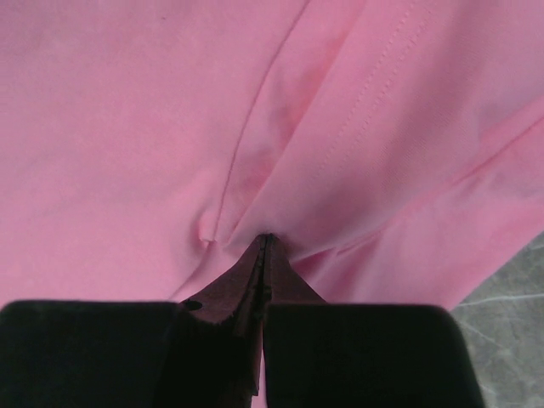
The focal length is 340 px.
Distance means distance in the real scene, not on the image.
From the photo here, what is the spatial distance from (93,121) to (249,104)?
0.06 meters

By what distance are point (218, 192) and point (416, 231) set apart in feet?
0.30

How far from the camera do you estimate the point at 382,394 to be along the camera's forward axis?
1.13 inches

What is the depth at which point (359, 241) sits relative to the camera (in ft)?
0.50

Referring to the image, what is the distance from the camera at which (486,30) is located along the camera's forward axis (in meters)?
0.11

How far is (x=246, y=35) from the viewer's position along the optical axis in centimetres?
11.7

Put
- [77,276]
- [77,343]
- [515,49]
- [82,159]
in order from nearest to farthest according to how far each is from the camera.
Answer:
1. [77,343]
2. [515,49]
3. [82,159]
4. [77,276]

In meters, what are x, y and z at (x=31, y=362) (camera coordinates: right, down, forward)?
(-0.023, 0.015, 0.031)

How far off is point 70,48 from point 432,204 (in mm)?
156

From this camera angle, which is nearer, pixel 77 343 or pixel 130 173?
pixel 77 343

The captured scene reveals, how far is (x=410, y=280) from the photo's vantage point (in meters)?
0.16

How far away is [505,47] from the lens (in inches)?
4.36

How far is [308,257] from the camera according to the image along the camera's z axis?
15.2cm

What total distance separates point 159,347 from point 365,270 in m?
0.14

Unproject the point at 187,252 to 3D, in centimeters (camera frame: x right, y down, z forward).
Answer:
(-4.1, 2.3, 15.1)

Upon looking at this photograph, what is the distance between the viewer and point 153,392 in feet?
0.10

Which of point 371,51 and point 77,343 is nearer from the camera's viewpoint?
point 77,343

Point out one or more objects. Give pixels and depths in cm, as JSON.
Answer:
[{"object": "pink t-shirt", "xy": [127, 127], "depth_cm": 13.0}]
